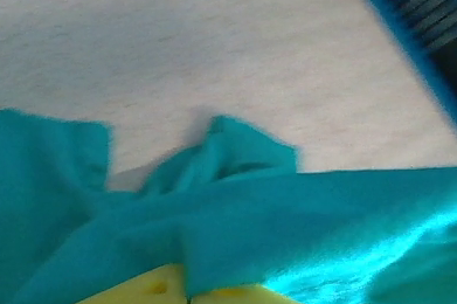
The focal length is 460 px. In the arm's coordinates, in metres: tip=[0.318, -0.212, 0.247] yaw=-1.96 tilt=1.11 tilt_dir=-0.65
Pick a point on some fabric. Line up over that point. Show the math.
Fabric: at (18, 233)
Where the gripper would land: (189, 289)
Error right in the image ≈ -0.011 m
Error up in the image ≈ 0.079 m
Image right, in the arm's axes = (cos(yaw), sin(yaw)) = (cos(-1.96), sin(-1.96)) = (-0.379, -0.925)
Image up, in the arm's axes = (-sin(yaw), cos(yaw)) = (0.925, -0.379)
Move = error right × image right + error up × image up = -0.011 × (-0.379, -0.925) + 0.079 × (0.925, -0.379) = (0.077, -0.020) m
Target = tip + move = (0.318, -0.212) + (0.077, -0.020) = (0.395, -0.232) m
Distance to move = √(0.077² + (-0.020)²) = 0.080 m
Lined up to begin with (within 0.02 m)? 0.080 ≥ 0.02, so no
